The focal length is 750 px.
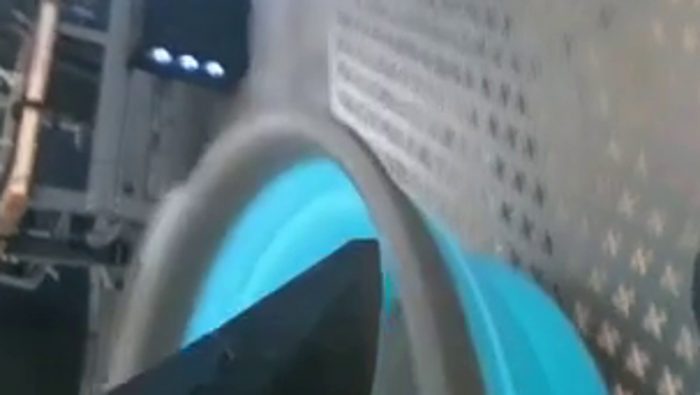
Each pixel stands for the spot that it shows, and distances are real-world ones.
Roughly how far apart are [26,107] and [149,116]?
71.5cm

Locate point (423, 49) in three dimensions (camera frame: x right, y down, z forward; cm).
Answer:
(2.9, -5.8, 29.3)

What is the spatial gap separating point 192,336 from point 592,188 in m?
0.15

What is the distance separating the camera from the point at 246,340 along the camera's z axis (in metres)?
0.07

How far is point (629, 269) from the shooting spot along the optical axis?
185mm

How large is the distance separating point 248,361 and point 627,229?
0.14 meters

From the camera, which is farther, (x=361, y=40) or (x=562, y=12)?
(x=361, y=40)

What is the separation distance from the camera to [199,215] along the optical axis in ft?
0.81

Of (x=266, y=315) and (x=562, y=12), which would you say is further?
(x=562, y=12)

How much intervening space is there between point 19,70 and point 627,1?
358.7 centimetres

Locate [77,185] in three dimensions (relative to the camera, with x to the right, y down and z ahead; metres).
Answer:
(-1.081, -0.055, 3.266)

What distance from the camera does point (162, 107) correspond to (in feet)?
13.17

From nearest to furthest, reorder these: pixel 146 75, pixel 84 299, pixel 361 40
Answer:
pixel 361 40, pixel 84 299, pixel 146 75

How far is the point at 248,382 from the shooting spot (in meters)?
0.07

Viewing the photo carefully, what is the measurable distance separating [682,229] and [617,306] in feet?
0.09

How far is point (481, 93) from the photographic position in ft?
0.83

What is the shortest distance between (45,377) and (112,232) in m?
0.62

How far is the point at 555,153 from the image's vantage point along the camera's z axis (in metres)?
0.22

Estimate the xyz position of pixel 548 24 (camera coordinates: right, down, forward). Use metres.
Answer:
(0.063, -0.055, 0.227)

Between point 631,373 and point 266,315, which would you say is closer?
point 266,315

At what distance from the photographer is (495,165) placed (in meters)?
0.24

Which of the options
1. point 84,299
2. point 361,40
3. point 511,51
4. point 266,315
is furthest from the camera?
point 84,299

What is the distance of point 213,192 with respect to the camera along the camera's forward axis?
24.1 cm
